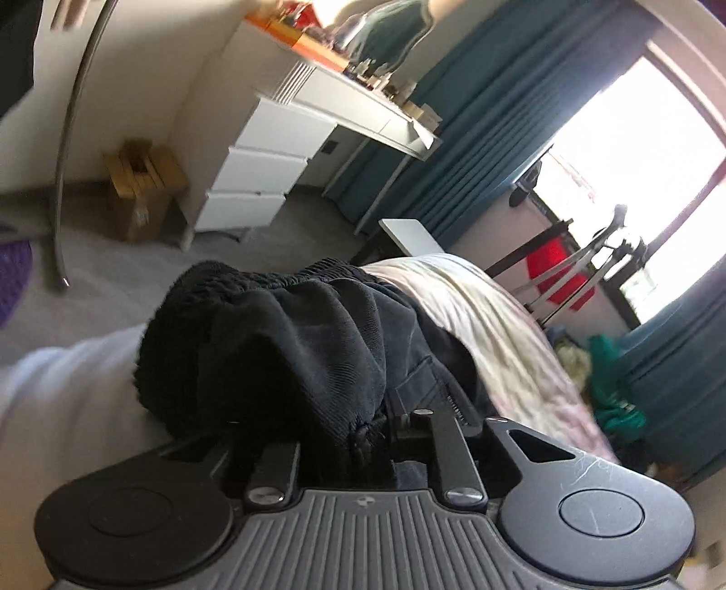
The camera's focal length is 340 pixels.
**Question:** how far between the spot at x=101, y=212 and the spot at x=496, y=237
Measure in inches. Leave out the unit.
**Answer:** 75.9

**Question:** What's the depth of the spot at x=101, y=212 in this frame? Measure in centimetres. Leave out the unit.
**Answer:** 92.1

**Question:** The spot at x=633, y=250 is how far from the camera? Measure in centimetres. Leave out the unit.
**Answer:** 93.7

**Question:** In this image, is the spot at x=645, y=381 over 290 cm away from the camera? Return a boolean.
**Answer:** False

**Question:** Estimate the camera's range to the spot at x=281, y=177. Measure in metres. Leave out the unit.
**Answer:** 1.132

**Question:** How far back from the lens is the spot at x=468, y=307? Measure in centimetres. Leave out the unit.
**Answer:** 59.8

